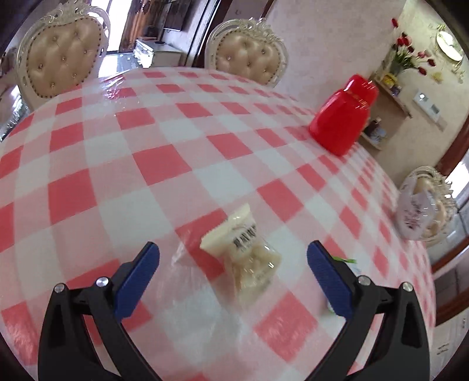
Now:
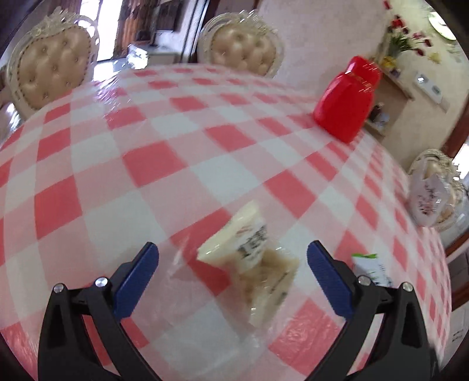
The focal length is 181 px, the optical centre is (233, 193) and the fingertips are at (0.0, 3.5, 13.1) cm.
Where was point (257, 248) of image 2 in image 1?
[248, 242]
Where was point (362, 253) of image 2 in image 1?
[341, 257]
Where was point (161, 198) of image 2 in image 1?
[167, 196]
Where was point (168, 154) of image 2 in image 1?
[174, 157]
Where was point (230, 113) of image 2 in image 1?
[232, 122]
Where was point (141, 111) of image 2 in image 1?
[149, 113]
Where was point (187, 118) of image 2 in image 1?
[192, 124]
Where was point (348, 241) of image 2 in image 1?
[329, 245]
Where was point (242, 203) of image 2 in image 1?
[237, 205]
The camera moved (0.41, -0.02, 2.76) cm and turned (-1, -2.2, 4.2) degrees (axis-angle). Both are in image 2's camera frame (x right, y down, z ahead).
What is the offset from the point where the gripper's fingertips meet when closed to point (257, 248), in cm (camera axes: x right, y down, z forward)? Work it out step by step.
Same point in image 1: (248, 242)
Lens distortion: small
With the camera's turn undone = (248, 242) rotated by (1, 2.2, -4.2) degrees = (258, 237)
Disparity in y = 237 - 248 = -11 px
Pixels from centre = 237 - 193 = 44 px
Depth = (focal length * move down - pixels from centre * move ahead) / disparity = (181 * (-0.02) - 44 * 2.76) / (-11) = (-3.62 - 121.44) / (-11) = -125.06 / (-11) = 11.4 cm
Right of the camera = (x - centre x) * depth / focal length = (257 - 233) * 11.4 / 181 = 1.5 cm
Down from the camera = (y - centre y) * depth / focal length = (248 - 193) * 11.4 / 181 = 3.5 cm
From the fingertips = (right, down, depth) - fingertips = (1.5, 3.5, 11.4) - (0.0, 3.5, 13.1) = (1.5, 0.0, -1.7) cm
Between the fingers? yes
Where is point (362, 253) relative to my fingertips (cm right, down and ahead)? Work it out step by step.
Same point in image 1: (341, 257)
Lens distortion: too large to triangulate
Depth ≈ 17.5 cm
Right of the camera ≈ 16.0 cm
Down from the camera ≈ 7.5 cm
From the fingertips = (right, down, depth) - fingertips = (16.0, 7.5, 17.5) - (0.0, 3.5, 13.1) = (16.0, 4.0, 4.4) cm
Between the fingers? no
